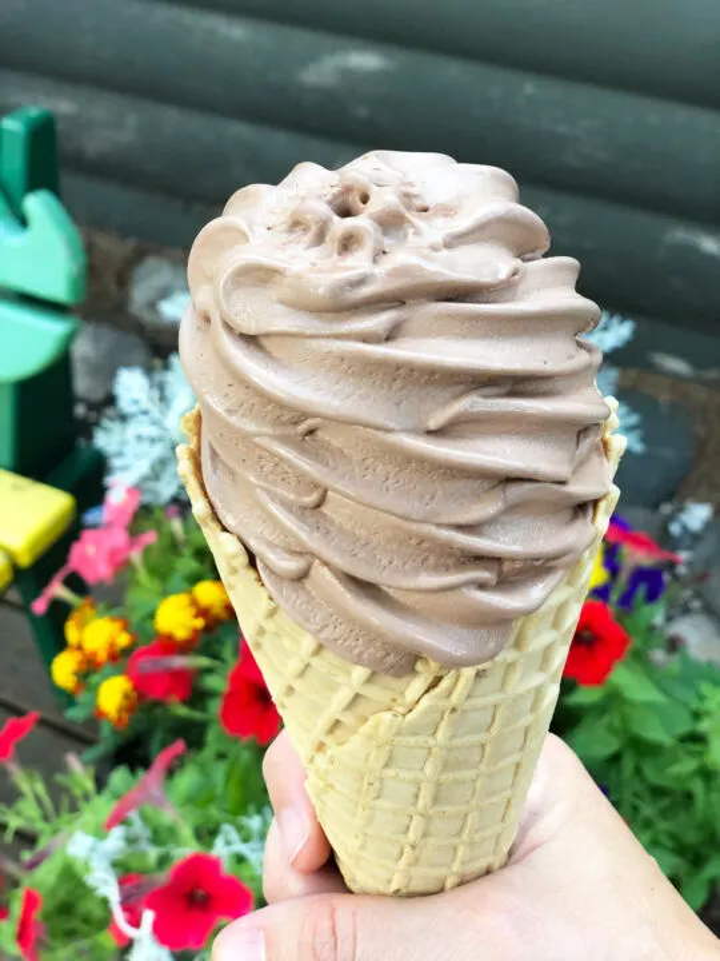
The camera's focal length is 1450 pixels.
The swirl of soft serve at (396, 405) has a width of 77 millimeters.
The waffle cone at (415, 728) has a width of 100 millimeters.
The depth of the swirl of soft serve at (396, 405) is 271 millimeters.
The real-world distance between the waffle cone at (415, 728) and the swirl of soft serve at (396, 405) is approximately 66 millimeters.
